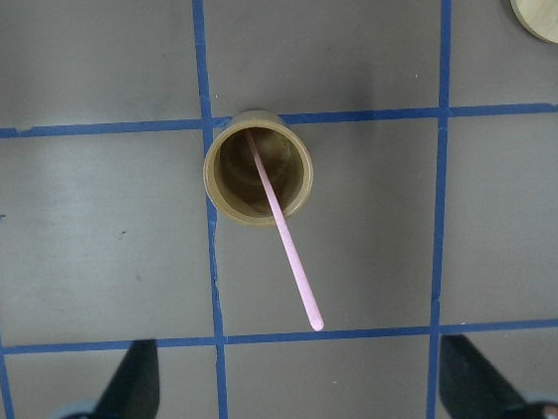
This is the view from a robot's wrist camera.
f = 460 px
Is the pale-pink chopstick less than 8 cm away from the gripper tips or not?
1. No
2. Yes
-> 1
